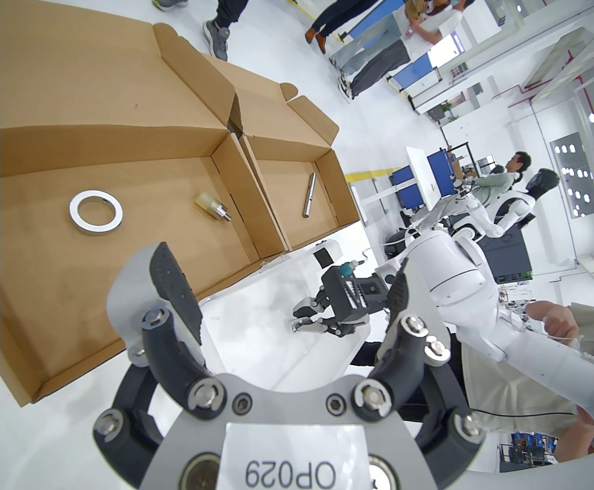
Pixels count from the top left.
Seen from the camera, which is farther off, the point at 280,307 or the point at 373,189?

point at 373,189

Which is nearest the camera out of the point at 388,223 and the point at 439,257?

point at 439,257

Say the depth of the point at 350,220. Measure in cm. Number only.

61.4

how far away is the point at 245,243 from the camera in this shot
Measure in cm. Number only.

38.6

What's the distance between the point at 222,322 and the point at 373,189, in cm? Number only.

252.1

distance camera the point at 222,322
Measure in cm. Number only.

32.1

